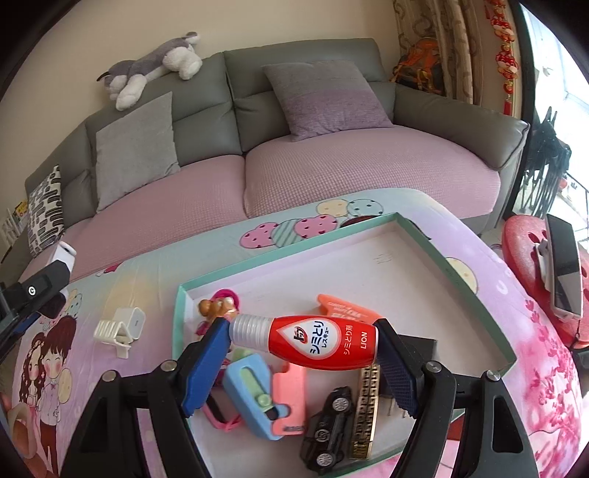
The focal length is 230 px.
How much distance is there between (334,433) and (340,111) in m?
0.842

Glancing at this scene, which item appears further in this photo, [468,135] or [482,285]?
[468,135]

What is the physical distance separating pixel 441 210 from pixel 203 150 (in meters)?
0.832

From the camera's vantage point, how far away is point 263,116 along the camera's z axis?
2.435 feet

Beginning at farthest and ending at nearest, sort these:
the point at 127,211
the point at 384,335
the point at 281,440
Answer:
the point at 127,211
the point at 281,440
the point at 384,335

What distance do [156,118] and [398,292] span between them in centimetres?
95.0

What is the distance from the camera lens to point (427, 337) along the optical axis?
0.587 ft

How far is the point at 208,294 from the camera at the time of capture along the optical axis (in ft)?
0.850

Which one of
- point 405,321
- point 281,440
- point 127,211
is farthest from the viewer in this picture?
point 127,211

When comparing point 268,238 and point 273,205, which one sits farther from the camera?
point 273,205

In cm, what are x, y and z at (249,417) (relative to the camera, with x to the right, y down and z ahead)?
(-3.5, 11.3, 13.0)

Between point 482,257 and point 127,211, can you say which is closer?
point 482,257

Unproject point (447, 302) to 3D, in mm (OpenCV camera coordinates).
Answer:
(157, 45, 199)

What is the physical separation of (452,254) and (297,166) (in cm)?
39.0

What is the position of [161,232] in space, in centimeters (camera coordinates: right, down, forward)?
(-29.2, -5.7, 41.6)

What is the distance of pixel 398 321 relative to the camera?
0.648 feet

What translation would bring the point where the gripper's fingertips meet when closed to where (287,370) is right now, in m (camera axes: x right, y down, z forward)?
(-0.010, 0.051, 0.035)

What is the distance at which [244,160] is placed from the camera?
31.61 inches

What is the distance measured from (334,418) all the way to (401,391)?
0.084 metres

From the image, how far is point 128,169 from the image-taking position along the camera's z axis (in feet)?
1.981

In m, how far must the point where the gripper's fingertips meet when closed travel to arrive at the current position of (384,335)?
0.052

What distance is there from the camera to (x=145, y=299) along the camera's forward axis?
10.79 inches

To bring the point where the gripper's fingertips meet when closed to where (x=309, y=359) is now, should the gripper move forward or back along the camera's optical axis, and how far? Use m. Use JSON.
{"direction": "back", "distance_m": 0.032}

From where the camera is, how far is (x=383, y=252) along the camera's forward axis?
26.3 cm

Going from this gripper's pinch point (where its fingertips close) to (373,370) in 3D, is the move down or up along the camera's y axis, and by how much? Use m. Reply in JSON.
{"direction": "down", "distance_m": 0.050}

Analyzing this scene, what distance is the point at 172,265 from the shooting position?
12.46 inches

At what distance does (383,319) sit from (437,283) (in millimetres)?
159
